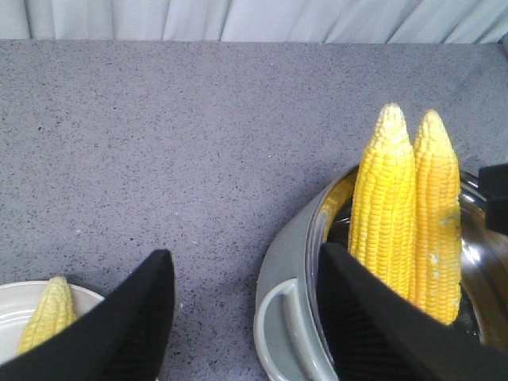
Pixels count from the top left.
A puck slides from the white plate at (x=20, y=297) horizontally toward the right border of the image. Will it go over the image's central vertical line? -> yes
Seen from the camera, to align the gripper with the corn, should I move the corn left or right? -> left
